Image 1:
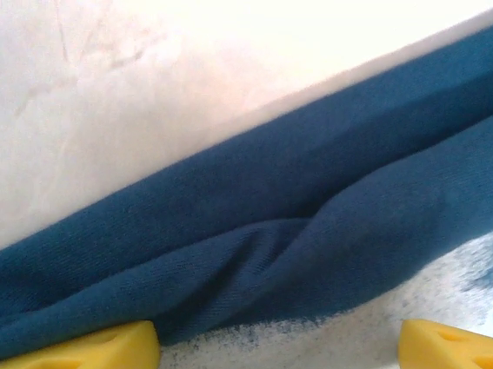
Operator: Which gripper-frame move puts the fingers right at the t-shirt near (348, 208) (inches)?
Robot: right 0.7 in; up 1.4 in; forward 0.4 in
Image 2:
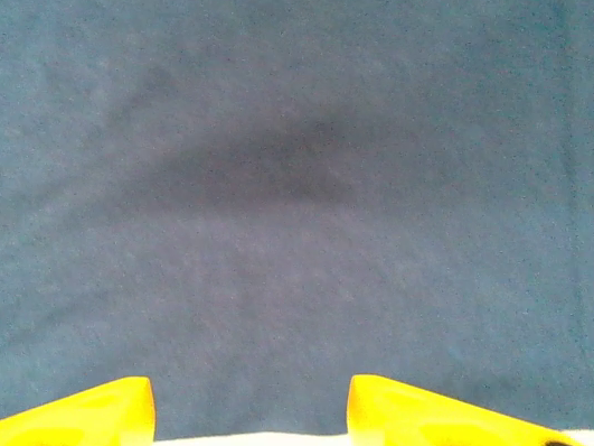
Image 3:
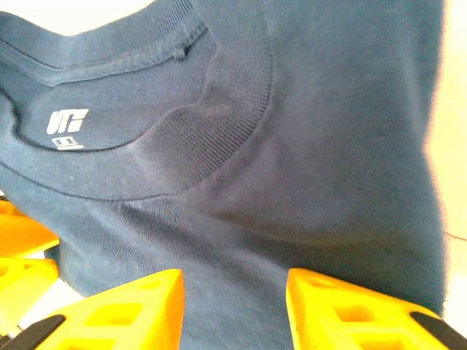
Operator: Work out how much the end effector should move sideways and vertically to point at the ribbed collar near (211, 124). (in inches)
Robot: left 0.4 in; up 1.6 in
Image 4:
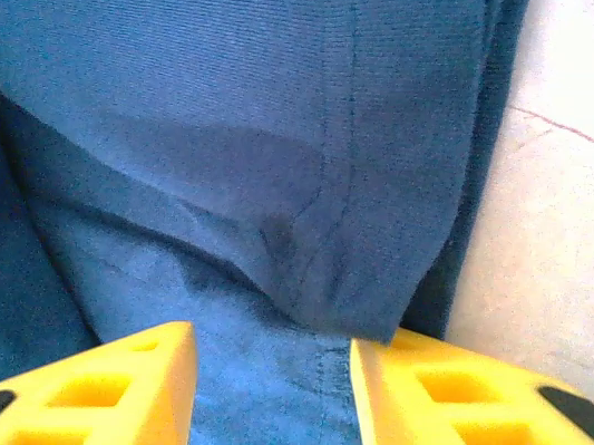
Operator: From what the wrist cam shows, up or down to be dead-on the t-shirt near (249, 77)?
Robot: up
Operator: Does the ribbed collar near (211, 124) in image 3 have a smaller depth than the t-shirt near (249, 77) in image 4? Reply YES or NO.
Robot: NO
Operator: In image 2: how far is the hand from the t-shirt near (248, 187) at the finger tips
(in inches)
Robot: approximately 2.8 in
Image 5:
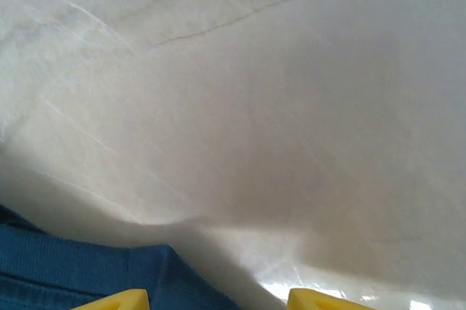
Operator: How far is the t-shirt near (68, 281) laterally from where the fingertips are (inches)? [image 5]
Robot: left 2.0 in
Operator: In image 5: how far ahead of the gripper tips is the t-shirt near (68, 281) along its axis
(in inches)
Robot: approximately 0.8 in
